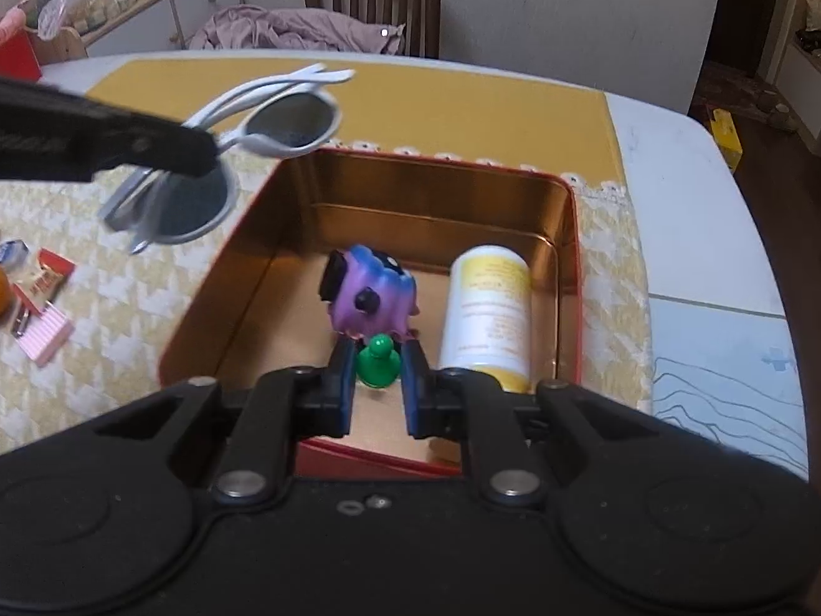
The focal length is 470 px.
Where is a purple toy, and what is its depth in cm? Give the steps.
Position in the image: (370, 295)
Edges: (321, 279), (418, 311)
Apparent size = √((418 - 321)² + (311 - 279)²) = 102 px
Physical size ≈ 5.2 cm
Depth = focal length · physical size / apparent size = 470 · 5.2 / 102 = 24.0 cm
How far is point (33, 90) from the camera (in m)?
0.085
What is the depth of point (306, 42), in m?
0.990
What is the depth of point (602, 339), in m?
0.252
